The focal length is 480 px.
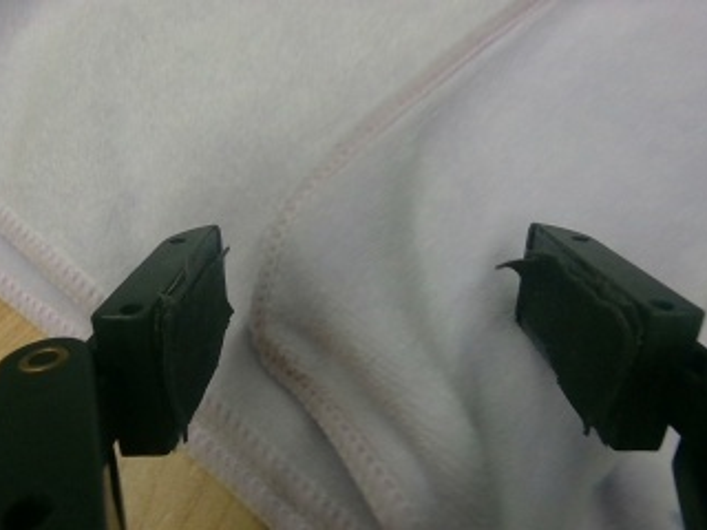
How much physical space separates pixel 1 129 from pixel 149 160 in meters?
0.05

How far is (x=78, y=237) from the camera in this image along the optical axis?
11.6cm

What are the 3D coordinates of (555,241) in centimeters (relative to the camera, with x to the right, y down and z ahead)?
(3.8, -0.4, 9.1)

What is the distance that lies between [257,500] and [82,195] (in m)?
0.09

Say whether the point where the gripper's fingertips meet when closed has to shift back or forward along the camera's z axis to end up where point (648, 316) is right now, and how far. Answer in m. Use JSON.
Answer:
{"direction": "back", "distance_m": 0.044}

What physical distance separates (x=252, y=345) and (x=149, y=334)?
0.04 metres

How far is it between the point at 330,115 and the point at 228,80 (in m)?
0.03

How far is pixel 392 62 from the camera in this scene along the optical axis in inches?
5.31

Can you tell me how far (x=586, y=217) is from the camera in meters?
0.11

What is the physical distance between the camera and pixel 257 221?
0.12 meters

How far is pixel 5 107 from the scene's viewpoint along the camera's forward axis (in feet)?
0.44

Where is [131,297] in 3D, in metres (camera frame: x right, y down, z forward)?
(-0.034, 0.005, 0.072)

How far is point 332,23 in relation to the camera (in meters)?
0.14

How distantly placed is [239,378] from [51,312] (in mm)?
51

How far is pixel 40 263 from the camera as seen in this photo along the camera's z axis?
0.378ft

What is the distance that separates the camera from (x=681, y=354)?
7.0 cm

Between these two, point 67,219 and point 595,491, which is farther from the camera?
point 67,219

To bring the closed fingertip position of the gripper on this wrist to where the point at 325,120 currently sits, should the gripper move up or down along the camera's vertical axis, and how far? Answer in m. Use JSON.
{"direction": "up", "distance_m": 0.045}

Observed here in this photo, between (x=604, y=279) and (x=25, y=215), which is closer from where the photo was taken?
(x=604, y=279)

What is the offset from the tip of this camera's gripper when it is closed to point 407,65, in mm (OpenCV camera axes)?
(8, -62, 21)

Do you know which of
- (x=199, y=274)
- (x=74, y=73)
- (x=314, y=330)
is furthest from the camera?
(x=74, y=73)

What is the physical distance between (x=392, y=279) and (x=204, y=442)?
0.06 metres

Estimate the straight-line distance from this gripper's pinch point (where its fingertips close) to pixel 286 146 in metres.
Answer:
0.05

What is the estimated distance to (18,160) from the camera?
0.13 meters

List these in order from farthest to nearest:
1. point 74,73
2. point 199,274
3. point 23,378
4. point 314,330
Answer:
point 74,73 > point 314,330 > point 199,274 > point 23,378

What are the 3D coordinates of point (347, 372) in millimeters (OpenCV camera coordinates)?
(-1, 23, 103)

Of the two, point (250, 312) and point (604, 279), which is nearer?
point (604, 279)
